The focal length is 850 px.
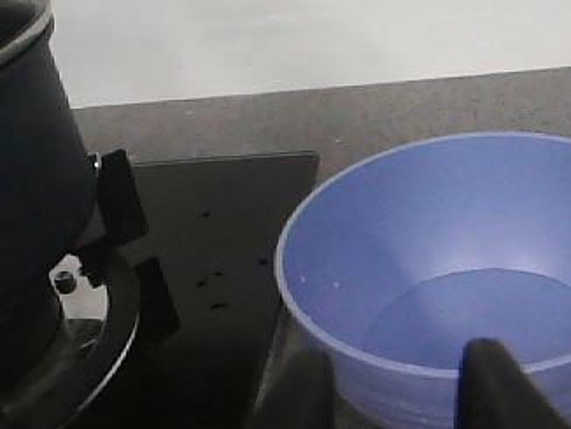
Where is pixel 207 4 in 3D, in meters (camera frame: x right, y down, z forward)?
(-0.052, -0.142, 0.586)

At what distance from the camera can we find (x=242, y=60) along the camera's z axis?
60.7 cm

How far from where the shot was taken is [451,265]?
0.39m

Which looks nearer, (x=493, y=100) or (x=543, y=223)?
(x=543, y=223)

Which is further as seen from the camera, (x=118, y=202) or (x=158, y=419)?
(x=118, y=202)

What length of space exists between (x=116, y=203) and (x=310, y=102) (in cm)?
19.4

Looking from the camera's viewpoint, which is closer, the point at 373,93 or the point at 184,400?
the point at 184,400

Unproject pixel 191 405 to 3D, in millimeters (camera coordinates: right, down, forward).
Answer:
(-37, 77, 359)

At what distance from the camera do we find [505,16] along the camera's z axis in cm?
56.8

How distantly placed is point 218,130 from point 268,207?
120 mm

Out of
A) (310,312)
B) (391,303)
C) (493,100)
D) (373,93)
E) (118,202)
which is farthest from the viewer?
(373,93)

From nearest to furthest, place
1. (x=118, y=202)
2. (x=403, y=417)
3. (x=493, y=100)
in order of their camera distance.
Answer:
(x=403, y=417), (x=118, y=202), (x=493, y=100)

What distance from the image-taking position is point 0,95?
318 millimetres

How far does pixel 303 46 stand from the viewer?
23.46 inches

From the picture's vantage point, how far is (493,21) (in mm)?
571

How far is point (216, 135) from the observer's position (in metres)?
0.57

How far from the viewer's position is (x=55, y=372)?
0.38 meters

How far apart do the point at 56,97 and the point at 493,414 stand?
29.4 centimetres

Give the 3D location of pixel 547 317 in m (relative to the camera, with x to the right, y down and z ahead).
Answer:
(0.110, 0.044, 0.355)

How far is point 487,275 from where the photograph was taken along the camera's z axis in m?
0.39

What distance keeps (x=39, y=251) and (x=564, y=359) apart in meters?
0.20

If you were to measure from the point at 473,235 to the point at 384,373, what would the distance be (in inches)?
5.97

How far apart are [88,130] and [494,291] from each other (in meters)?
0.34
